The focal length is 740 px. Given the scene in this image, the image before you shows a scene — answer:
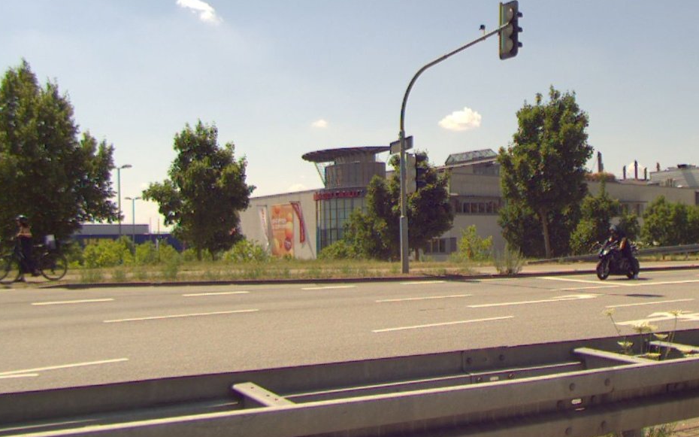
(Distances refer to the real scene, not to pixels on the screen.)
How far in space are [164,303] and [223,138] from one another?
89.8ft

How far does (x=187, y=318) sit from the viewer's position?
1131 cm

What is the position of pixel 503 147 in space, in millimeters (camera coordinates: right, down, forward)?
(7544, -3326, 35530)

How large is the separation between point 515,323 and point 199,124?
31.7m

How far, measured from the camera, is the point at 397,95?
2179cm

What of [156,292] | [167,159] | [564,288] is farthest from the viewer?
[167,159]

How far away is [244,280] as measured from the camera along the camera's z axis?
18483mm

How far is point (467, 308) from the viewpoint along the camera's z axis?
12.5 meters

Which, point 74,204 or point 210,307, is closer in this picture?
point 210,307

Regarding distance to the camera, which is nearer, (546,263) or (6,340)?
(6,340)

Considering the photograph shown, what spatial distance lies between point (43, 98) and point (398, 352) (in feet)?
88.2

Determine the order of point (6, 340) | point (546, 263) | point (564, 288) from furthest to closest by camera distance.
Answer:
point (546, 263)
point (564, 288)
point (6, 340)

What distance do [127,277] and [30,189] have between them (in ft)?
49.6

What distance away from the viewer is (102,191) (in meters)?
32.9

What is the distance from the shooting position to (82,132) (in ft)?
106

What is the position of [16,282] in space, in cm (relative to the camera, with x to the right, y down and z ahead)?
(-785, 145, 1836)

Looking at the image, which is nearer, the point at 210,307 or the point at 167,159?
the point at 210,307

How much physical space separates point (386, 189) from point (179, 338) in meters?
31.2

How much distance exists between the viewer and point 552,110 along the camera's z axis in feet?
114

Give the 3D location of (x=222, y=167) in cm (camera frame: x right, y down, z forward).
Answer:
(-621, -243, 3760)

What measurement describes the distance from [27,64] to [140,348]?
27.9m

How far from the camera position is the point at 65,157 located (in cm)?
3183

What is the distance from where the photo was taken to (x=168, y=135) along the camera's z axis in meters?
39.6
